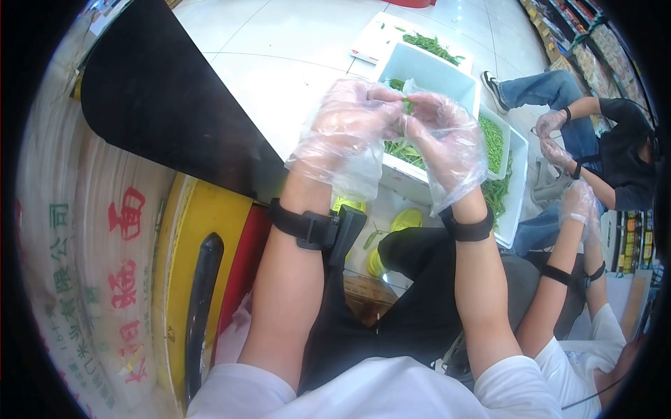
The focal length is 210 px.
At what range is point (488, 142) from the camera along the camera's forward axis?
0.670 metres

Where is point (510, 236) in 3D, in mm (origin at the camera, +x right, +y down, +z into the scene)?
(653, 100, 636)

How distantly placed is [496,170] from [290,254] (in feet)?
2.716

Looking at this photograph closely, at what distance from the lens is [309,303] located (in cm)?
22.2

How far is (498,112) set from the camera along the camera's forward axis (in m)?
0.818

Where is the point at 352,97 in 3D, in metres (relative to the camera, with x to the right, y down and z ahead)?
(0.009, -0.105, 0.180)

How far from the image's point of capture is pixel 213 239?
0.148m

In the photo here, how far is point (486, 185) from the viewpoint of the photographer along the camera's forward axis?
0.719m

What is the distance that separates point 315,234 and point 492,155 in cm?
80.5

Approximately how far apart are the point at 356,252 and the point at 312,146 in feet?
2.097

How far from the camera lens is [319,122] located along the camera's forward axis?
0.586ft

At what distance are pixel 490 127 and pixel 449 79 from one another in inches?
11.07

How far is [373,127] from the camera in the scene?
18.4 centimetres

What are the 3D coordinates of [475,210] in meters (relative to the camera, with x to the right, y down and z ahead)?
(0.149, -0.001, 0.208)

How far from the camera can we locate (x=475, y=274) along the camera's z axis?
226 mm

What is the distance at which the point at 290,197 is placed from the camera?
192mm

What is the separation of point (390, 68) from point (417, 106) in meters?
0.692
